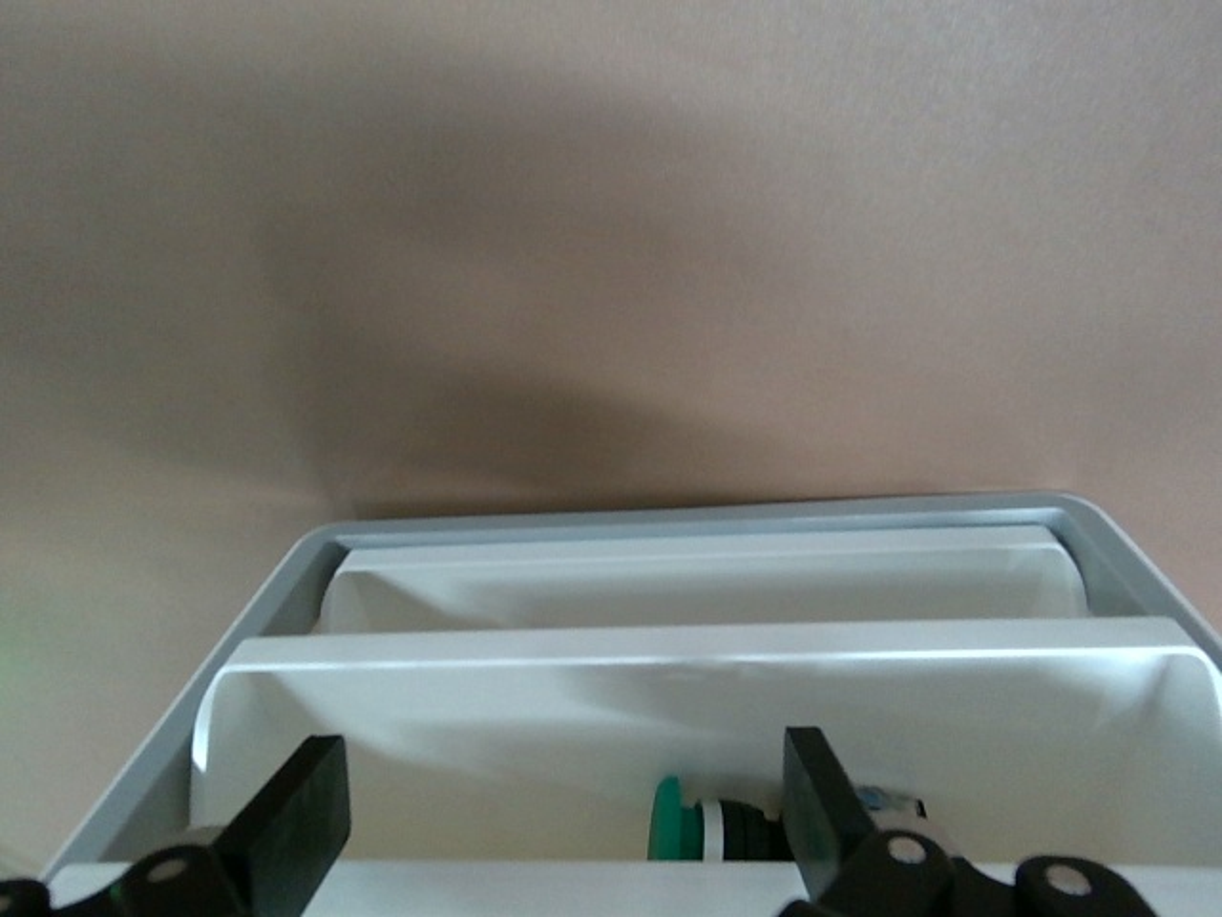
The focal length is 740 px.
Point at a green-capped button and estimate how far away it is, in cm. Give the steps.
Position in the image: (673, 820)
Endpoints: (652, 818), (701, 818)
Size in pixels = 701 - 652 = 49 px
Physical size ≈ 1.4 cm
Distance = focal length · physical size / size in pixels = 740 · 1.4 / 49 = 21.1 cm
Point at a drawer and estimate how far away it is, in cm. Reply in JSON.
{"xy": [709, 660], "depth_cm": 18.9}
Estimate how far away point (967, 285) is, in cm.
22.1
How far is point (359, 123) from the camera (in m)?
0.213
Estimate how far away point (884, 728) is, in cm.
19.7
